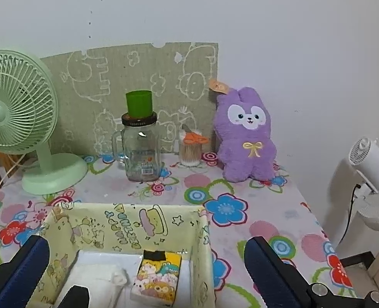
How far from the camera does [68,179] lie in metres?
0.481

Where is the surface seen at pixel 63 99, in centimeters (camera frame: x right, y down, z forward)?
(-32.1, -14.8, 54.6)

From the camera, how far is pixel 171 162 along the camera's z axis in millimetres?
586

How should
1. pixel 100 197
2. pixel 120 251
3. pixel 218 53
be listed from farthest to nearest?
pixel 218 53, pixel 100 197, pixel 120 251

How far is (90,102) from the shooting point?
1.839 ft

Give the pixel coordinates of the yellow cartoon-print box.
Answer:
(188, 246)

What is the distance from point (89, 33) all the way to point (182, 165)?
0.394 meters

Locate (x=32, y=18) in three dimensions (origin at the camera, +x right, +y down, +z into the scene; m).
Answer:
(-0.372, -0.359, 0.434)

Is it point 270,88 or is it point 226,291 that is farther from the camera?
point 270,88

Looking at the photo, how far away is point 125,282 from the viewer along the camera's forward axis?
25.0 cm

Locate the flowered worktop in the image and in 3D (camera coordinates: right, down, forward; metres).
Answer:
(275, 226), at (0.154, 0.123, 0.386)

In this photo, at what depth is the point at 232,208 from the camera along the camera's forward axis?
16.96 inches

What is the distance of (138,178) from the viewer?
1.624ft

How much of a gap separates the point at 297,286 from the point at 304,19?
0.653 metres

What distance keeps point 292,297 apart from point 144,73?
55.5 centimetres

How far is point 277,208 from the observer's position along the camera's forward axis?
43.1 centimetres

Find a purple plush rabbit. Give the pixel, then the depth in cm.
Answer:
[245, 138], 50.0 cm

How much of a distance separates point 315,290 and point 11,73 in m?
0.448

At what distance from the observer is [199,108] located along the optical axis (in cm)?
59.6

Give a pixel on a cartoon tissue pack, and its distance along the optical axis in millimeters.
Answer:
(156, 278), 253 millimeters

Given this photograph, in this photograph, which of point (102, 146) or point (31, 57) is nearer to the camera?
point (31, 57)

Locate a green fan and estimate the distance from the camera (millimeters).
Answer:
(9,107), 315 millimeters

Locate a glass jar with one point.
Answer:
[140, 149]
